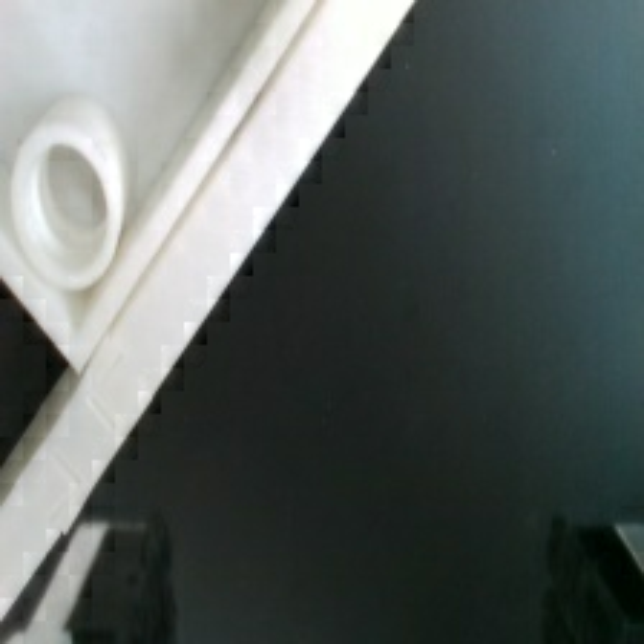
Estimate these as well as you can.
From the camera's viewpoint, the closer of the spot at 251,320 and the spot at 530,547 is the spot at 251,320.
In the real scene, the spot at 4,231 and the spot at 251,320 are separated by 3.7 inches, point to point.
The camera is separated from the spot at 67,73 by 6.4 inches.
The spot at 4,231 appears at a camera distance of 6.0 inches.
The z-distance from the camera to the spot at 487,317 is 9.4 inches.
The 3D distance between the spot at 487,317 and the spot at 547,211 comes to 1.6 inches.
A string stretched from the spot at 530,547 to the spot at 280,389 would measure 7.1 inches.
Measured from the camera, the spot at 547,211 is 9.1 inches away.
